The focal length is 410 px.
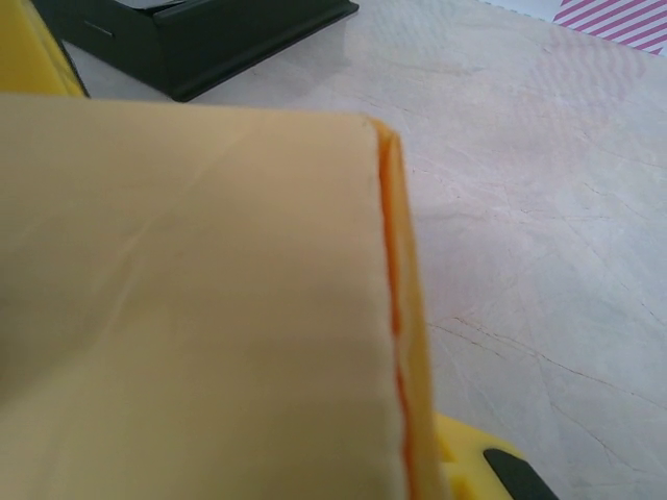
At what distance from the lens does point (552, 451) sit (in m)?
0.122

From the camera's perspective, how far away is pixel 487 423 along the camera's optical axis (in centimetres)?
12.5

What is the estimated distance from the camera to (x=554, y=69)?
0.281 meters

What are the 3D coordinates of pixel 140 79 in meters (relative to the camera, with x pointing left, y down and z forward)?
(0.104, -0.095, 0.225)

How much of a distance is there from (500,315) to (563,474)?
5.3 cm

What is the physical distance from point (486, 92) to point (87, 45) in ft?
0.787

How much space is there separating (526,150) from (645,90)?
0.132 m

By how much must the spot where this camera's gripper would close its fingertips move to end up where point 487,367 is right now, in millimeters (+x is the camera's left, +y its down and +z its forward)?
(-52, 4, 44)

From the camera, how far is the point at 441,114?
23.3cm

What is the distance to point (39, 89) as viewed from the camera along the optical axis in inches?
2.96

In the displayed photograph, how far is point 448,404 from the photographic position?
0.128 metres

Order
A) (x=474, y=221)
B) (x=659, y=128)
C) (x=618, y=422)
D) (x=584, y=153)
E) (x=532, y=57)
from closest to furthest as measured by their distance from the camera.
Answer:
(x=618, y=422), (x=474, y=221), (x=584, y=153), (x=659, y=128), (x=532, y=57)

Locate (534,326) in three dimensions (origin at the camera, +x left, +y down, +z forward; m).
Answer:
(-0.075, 0.027, 0.149)

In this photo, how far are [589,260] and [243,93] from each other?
19.2 cm

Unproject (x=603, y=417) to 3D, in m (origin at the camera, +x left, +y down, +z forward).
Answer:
(-0.088, 0.053, 0.130)

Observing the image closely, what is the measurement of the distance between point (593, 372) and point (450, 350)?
50mm

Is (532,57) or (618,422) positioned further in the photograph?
(532,57)

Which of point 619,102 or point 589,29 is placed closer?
point 619,102

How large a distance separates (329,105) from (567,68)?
181 mm

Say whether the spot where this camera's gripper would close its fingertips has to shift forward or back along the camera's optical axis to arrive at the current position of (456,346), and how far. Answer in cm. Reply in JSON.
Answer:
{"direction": "forward", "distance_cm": 4.8}

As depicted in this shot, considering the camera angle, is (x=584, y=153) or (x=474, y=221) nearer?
(x=474, y=221)

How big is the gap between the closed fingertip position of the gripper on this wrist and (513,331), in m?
0.085

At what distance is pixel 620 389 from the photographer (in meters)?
0.136

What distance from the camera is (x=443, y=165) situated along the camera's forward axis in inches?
7.99

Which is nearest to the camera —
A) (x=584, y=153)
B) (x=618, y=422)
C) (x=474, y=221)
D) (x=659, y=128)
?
(x=618, y=422)

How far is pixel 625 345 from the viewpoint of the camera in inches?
5.79

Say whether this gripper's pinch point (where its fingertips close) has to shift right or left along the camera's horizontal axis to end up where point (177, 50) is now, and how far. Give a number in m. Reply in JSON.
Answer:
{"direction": "left", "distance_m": 0.077}
